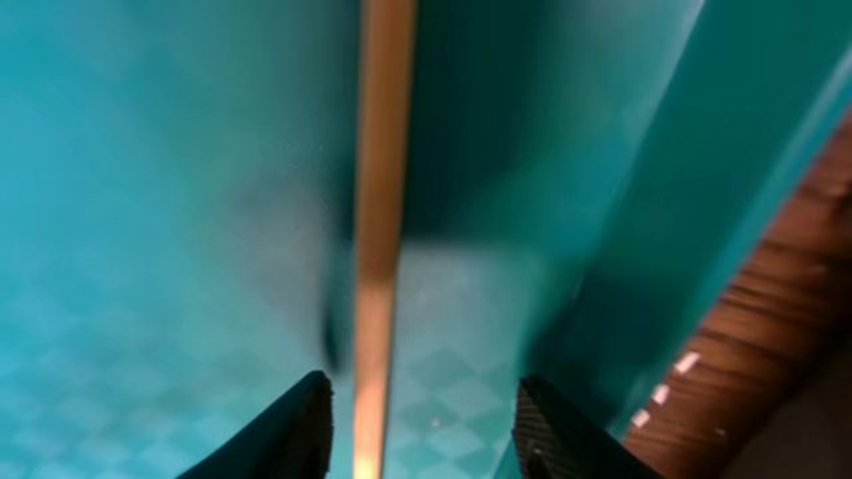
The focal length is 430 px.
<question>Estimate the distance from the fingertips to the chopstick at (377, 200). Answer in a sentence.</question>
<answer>From the fingertips, the distance to the chopstick at (377, 200) comes to 0.046 metres.</answer>
